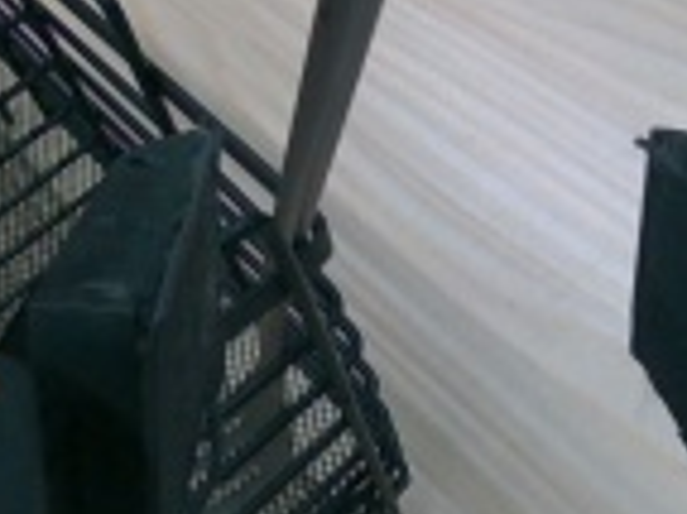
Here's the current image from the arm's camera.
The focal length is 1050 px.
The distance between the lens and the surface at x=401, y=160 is 12.2 inches.
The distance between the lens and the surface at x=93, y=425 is 2.9 inches.
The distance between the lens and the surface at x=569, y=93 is 12.4 inches.
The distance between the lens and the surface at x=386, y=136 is 12.4 inches.
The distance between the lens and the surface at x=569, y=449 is 10.2 inches.
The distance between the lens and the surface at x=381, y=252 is 11.7 inches.
